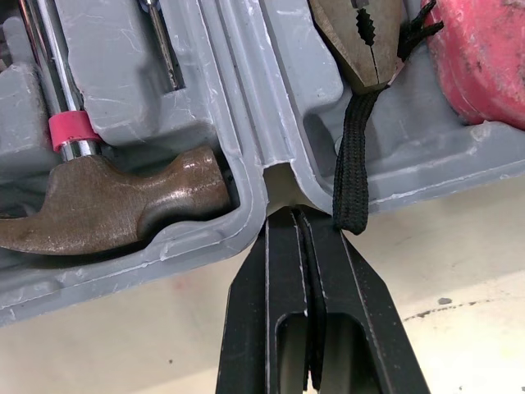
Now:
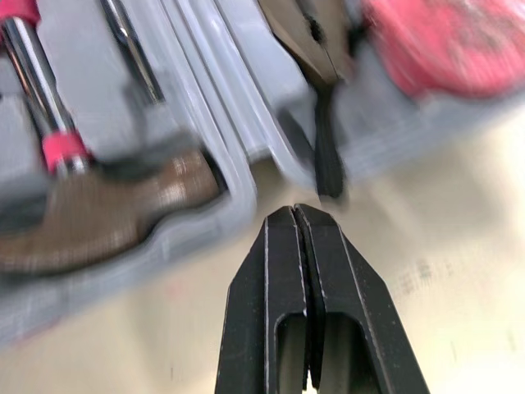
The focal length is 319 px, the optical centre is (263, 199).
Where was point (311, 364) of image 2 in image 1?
on the gripper
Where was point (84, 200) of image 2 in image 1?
[85, 190]
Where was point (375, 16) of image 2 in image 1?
[439, 16]
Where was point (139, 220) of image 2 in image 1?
[140, 218]
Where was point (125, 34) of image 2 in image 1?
[149, 3]
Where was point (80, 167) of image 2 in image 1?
[86, 154]
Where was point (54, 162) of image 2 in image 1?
[59, 145]
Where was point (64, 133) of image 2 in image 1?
[72, 113]
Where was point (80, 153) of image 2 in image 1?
[87, 138]
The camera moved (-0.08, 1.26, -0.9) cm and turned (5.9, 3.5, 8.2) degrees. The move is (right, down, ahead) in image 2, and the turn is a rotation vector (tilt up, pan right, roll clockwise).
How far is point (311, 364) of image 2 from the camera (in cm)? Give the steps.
Match in image 1: it moves with the camera, so can't triangulate
Estimated depth ≈ 6.2 cm
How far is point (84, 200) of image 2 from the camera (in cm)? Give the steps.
Match in image 1: (85, 190)
Lens distortion: small
With the camera's turn undone = (85, 190) rotated by (-5.9, -3.5, -8.2) degrees = (60, 251)
Disparity in y = 251 - 200 = 51 px
Pixels from centre = 251 - 199 = 52 px
Depth = (focal length · move down - pixels from centre · move ahead) / disparity = (319 · 1.26 - 52 · (-0.9)) / 51 = (401.94 - (-46.8)) / 51 = 448.74 / 51 = 8.8 cm
